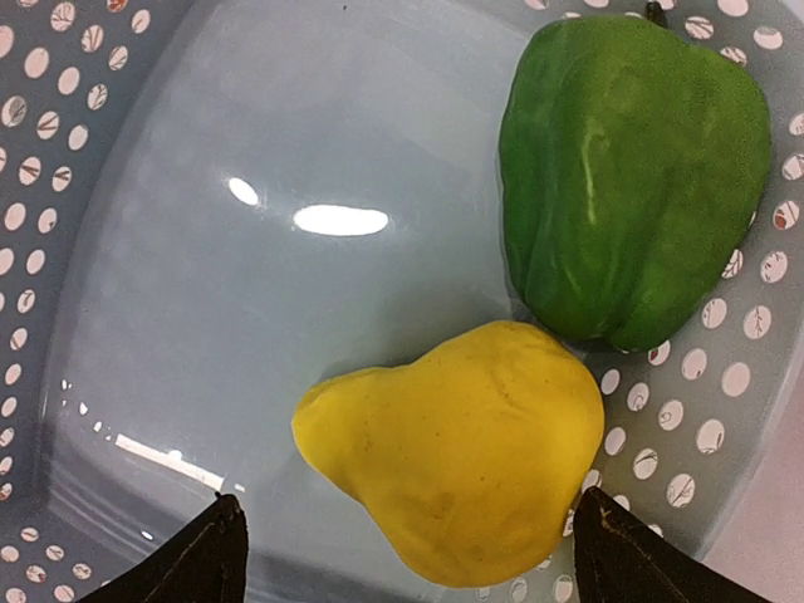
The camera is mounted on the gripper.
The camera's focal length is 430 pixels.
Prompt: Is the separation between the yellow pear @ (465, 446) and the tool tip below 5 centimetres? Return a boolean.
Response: true

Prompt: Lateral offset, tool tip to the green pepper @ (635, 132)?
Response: Looks like 4.6 centimetres to the right.

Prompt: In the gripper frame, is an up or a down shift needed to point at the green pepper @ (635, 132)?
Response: It's up.

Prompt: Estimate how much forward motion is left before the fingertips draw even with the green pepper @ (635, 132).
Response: 1.9 centimetres forward.

